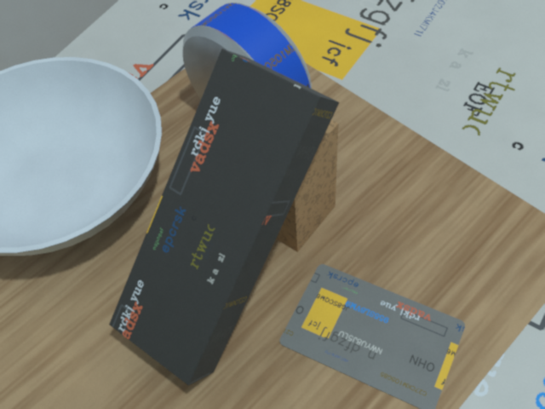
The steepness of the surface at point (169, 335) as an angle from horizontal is 42°.
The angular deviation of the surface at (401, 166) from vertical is 90°.
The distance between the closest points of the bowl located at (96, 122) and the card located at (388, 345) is 11cm.
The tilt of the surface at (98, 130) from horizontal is 32°.
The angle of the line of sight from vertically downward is 34°.
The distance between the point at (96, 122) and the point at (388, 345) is 24cm.
